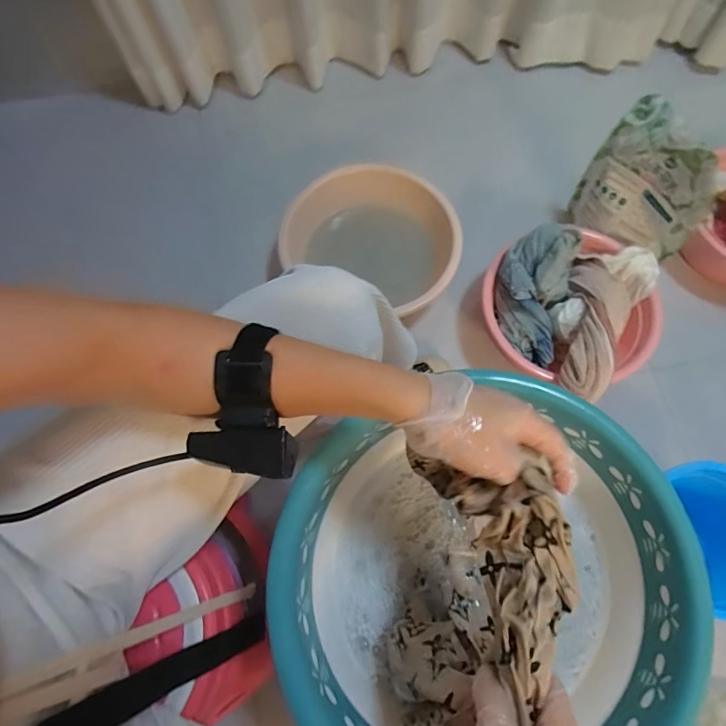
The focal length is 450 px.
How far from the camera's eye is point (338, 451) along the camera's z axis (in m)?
0.416

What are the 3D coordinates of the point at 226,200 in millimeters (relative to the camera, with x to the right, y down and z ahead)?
(-337, -402, 1167)

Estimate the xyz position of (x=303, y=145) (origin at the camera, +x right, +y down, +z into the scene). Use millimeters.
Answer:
(-133, -504, 1083)

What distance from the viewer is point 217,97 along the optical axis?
3.444 feet

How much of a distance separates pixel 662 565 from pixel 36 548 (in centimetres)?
54.2

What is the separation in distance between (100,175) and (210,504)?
100.9 centimetres

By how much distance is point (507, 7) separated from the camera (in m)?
1.031

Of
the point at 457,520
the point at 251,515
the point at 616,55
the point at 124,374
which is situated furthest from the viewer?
the point at 616,55

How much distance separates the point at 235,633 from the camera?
0.491m

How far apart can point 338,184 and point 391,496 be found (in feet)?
1.996

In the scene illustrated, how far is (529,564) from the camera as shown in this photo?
0.961ft

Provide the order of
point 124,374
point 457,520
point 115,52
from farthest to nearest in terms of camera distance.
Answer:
1. point 115,52
2. point 457,520
3. point 124,374

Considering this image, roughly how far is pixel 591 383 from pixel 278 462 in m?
0.538

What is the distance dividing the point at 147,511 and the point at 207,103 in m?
0.971

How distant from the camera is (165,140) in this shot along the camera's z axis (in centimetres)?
106.5

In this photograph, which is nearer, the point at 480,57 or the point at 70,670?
the point at 70,670

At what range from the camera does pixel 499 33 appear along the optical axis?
3.512ft

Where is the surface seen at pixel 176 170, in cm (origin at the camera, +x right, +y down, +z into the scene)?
(-43.3, -44.8, 110.6)

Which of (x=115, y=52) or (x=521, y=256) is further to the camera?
(x=115, y=52)

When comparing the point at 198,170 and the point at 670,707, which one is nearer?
the point at 670,707

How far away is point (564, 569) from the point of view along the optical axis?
0.955 ft

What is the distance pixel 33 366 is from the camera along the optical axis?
0.252m

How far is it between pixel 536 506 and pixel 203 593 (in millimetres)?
383
